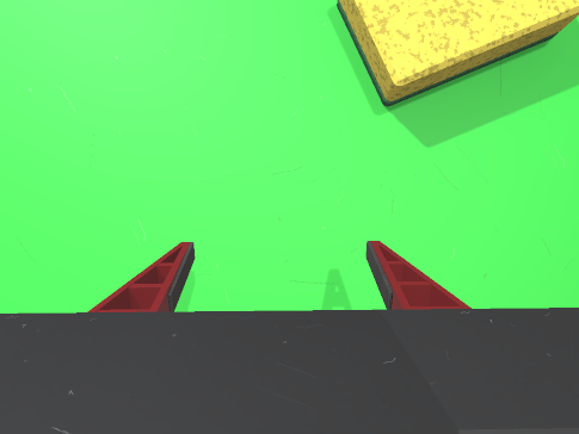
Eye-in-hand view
Operator: What is the depth value of the surface at (507, 22) (millimeters)? Digits only.
Robot: 181
Operator: Depth reading at the sponge at (455, 4) (millimeters)? Digits only.
Robot: 182
Operator: Please report the distance between the lens and the surface at (7, 95). [millimeters] Digits only.
Robot: 209
